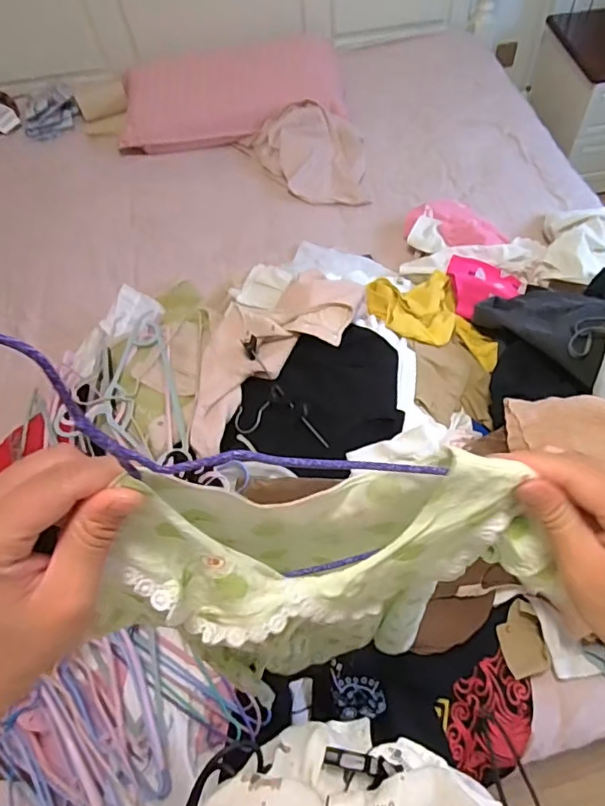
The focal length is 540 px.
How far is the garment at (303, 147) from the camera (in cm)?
149.5
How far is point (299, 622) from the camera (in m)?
0.275
